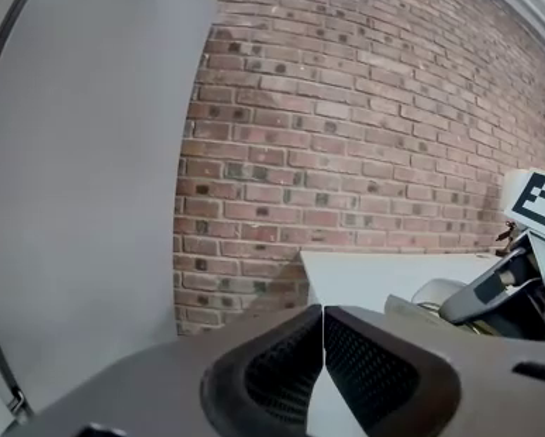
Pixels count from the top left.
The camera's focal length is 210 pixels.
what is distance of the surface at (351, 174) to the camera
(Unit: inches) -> 24.8 inches.
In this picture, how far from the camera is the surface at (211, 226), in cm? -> 64.5 centimeters.
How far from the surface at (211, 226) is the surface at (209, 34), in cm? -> 63.0 centimeters.
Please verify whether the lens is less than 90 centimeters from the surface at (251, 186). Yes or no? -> Yes.
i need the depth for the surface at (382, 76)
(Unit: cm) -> 58.5 centimeters.
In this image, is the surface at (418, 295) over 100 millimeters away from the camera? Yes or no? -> Yes.
